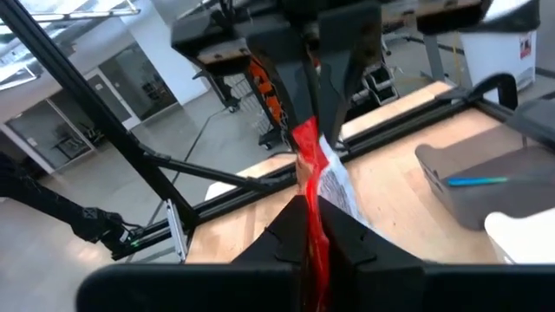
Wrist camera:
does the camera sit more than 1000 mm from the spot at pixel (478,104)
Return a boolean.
false
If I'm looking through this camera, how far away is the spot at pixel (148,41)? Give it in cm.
487.9 cm
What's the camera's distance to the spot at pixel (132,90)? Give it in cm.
506.6 cm
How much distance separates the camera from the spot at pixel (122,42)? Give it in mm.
4685 mm
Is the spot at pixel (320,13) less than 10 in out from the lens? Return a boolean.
true
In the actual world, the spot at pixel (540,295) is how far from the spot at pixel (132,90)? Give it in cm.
583.9 cm
